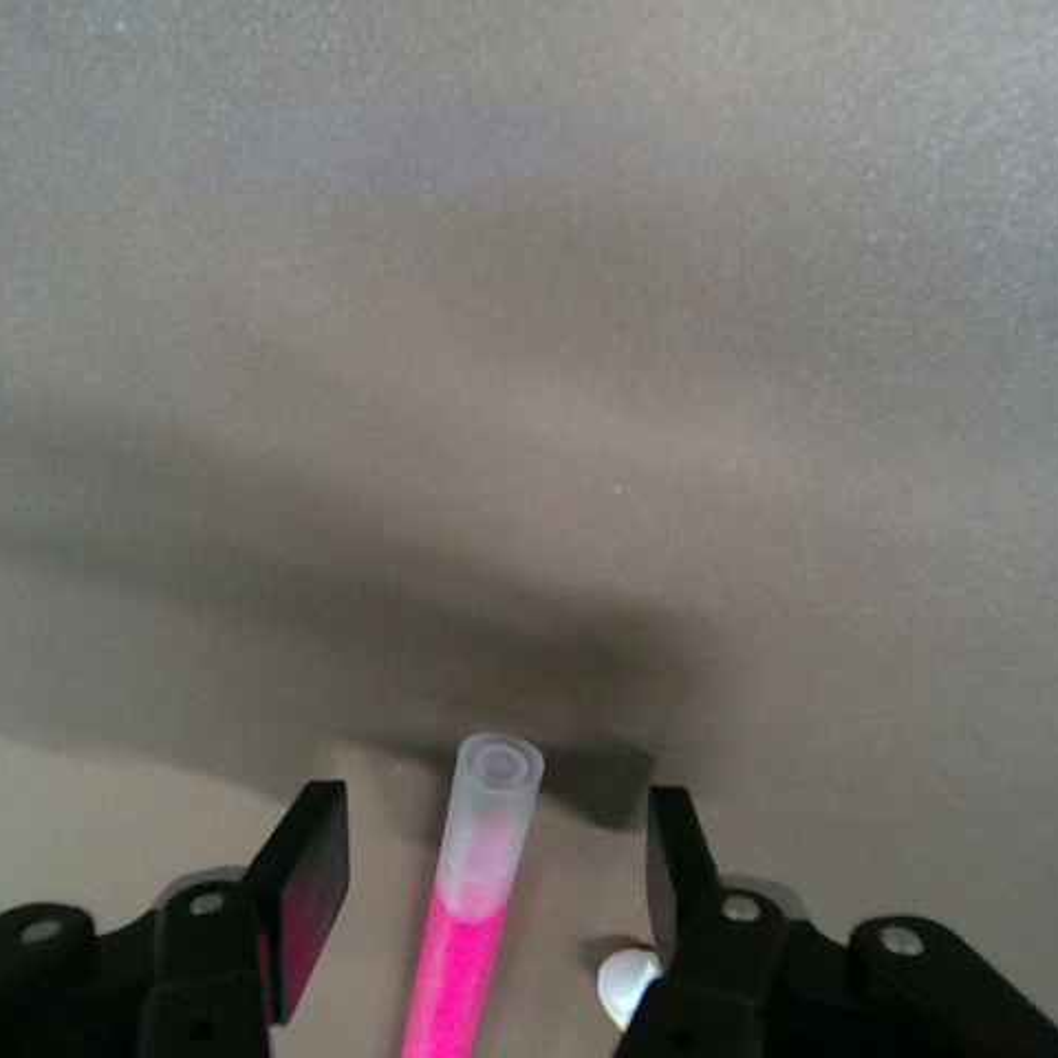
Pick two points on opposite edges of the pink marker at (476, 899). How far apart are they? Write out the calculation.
True size ~ 1.5 cm
Opposite edges: (432, 891), (507, 906)
Size in pixels = sqrt((507 - 432)**2 + (906 - 891)**2) = 76 px
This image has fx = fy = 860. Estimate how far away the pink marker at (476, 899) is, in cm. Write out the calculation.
Distance from the camera = focal length * true size / size in pixels = 860 * 1.5 / 76 = 17.0 cm
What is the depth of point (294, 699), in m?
0.16
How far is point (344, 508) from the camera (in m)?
0.14
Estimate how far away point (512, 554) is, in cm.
13.7
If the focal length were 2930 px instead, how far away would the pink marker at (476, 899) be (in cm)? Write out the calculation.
Distance from the camera = focal length * true size / size in pixels = 2930 * 1.5 / 76 = 57.8 cm
